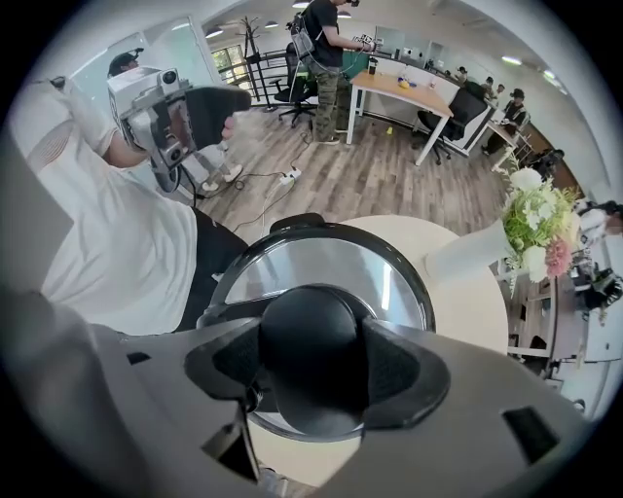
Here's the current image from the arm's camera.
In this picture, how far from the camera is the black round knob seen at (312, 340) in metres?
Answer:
0.09
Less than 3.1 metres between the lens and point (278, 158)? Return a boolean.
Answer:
true
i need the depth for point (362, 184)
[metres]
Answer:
1.39
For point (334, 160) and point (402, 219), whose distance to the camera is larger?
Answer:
point (334, 160)
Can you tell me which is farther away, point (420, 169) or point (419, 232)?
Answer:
point (420, 169)
